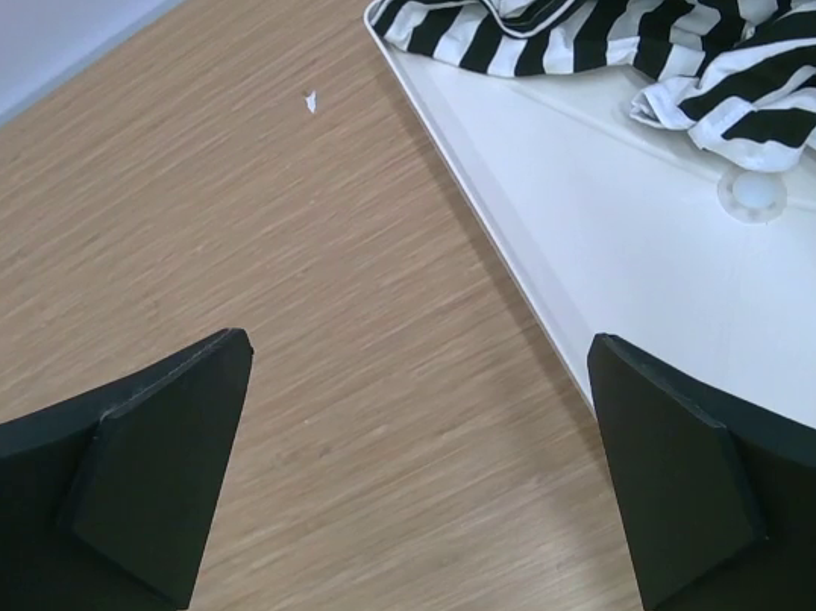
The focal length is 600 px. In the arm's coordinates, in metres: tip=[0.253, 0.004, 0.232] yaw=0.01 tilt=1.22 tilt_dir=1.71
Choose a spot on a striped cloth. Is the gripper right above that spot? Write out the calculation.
Striped cloth: at (772, 47)
Going straight down, the gripper lands at: (548, 423)
Offset right in the image ≈ 0.133 m
Offset up in the image ≈ 0.173 m
Image right, in the arm's axes = (cos(yaw), sin(yaw)) = (cos(0.01), sin(0.01)) = (1.000, 0.010)
Image up, in the arm's axes = (-sin(yaw), cos(yaw)) = (-0.010, 1.000)
Move = offset right × image right + offset up × image up = 0.133 × (1.000, 0.010) + 0.173 × (-0.010, 1.000) = (0.131, 0.174) m
Goal = tip + move = (0.253, 0.004) + (0.131, 0.174) = (0.384, 0.178) m
Distance to move = √(0.131² + 0.174²) = 0.218 m
Lined up (within 0.02 m)? 0.218 ≥ 0.02, so no
